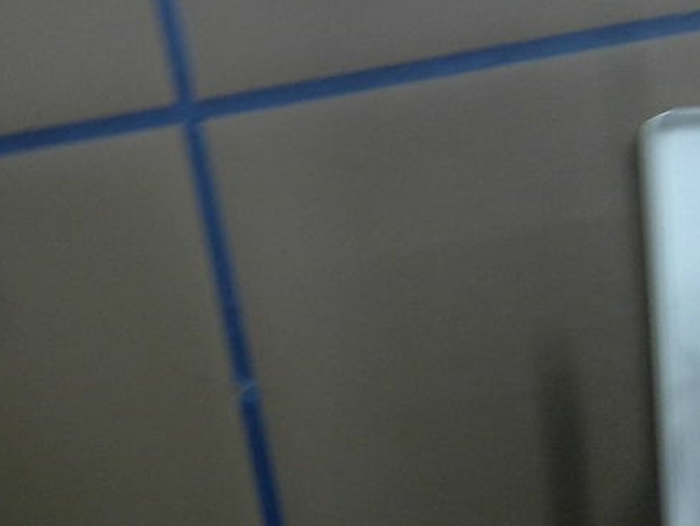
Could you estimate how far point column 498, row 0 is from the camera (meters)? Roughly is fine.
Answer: About 0.36 m.
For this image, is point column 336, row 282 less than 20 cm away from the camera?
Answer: No.
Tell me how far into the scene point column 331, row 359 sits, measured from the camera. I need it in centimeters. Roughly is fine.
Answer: About 36 cm.
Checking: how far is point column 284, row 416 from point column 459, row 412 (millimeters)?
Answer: About 83 mm.
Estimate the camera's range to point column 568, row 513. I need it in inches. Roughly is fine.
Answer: About 14 in.
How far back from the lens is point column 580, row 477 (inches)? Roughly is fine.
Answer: About 14 in.
